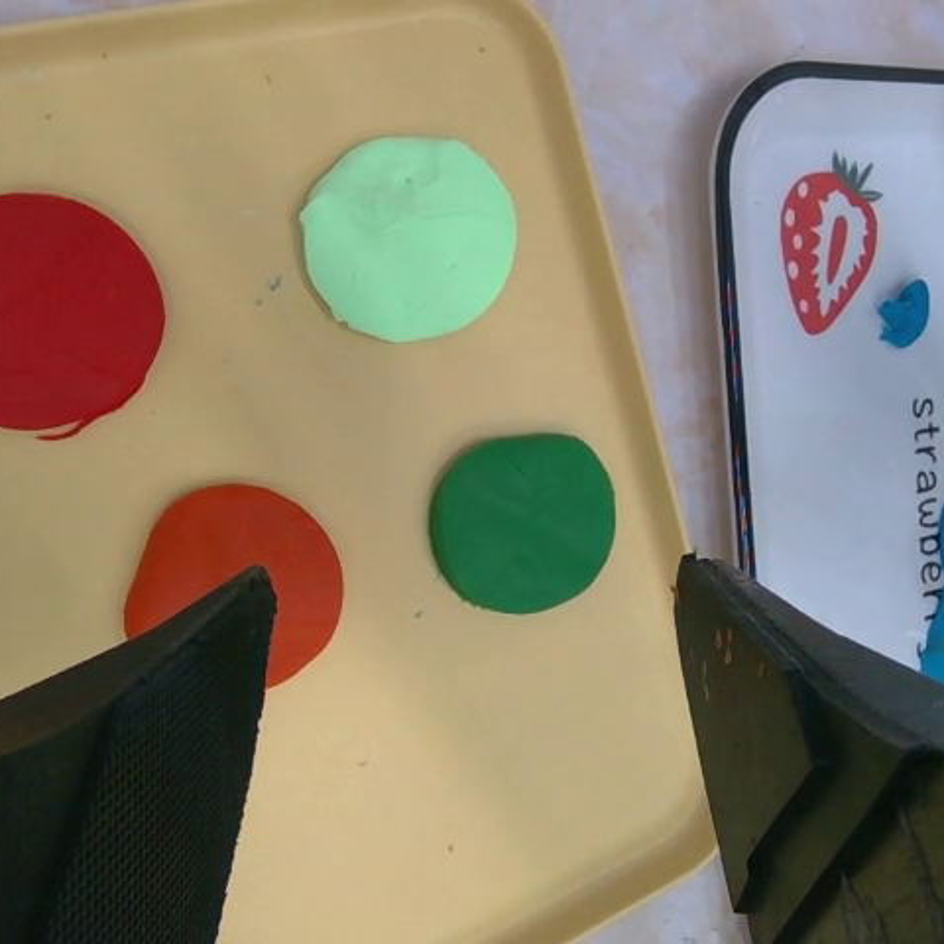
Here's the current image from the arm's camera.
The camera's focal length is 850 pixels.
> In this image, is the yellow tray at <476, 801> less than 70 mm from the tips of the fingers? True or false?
false
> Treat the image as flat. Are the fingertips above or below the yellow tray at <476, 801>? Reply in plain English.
In the image, the fingertips are above the yellow tray at <476, 801>.
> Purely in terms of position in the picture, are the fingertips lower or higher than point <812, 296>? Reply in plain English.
In the picture, the fingertips appear lower than point <812, 296>.
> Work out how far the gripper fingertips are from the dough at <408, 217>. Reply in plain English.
Looks like 147 mm.
